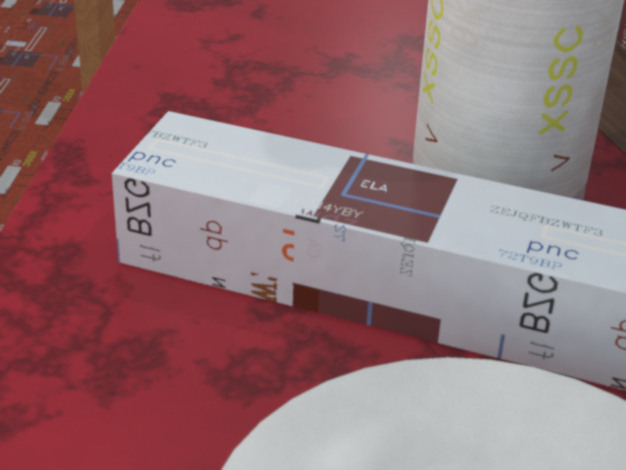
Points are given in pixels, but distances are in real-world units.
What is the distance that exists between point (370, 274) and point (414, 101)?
15.6 centimetres

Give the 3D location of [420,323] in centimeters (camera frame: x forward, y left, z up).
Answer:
(38.9, -3.5, -2.9)

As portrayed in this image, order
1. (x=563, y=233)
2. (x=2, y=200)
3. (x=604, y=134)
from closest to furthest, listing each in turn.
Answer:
1. (x=563, y=233)
2. (x=604, y=134)
3. (x=2, y=200)

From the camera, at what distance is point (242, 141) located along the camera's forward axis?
416mm

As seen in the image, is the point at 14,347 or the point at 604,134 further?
the point at 604,134

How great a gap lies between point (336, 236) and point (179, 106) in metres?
0.155

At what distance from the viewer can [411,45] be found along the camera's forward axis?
0.564 m

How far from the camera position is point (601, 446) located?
34.1cm

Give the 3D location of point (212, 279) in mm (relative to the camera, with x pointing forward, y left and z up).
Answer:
(409, 34, -15)

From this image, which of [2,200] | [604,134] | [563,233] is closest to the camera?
[563,233]

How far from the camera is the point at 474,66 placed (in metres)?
0.402

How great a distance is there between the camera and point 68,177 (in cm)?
46.3

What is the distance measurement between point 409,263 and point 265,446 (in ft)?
0.262

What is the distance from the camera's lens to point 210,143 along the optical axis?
0.414 metres

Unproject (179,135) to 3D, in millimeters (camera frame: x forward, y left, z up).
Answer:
(417, 47, 35)

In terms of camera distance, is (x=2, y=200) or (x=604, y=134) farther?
(x=2, y=200)

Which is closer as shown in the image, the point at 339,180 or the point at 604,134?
the point at 339,180

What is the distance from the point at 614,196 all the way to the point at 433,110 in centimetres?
9.0

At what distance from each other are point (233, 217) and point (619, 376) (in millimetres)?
133

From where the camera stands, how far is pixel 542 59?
39.4 cm

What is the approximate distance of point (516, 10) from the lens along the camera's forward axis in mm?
384

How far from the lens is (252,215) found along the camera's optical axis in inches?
15.26

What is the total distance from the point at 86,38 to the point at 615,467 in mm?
1745
